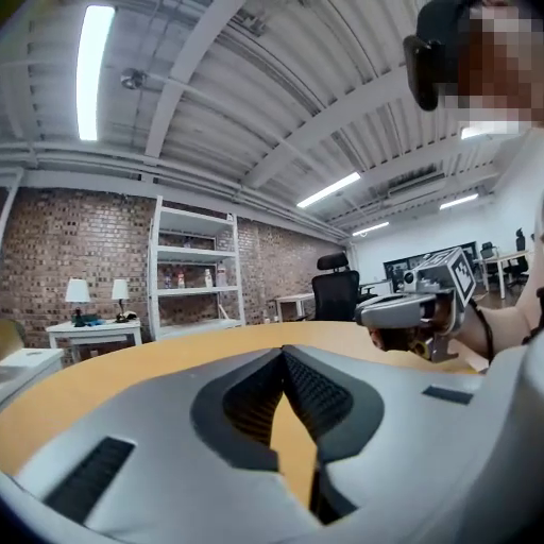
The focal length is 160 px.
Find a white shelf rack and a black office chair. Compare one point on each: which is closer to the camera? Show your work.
White shelf rack: at (197, 271), depth ≈ 212.6 cm
Black office chair: at (339, 288), depth ≈ 149.3 cm
Compare the depths: 149.3 < 212.6
Closer: black office chair
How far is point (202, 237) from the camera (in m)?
2.235
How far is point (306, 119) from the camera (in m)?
1.573
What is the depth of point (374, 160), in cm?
234.5
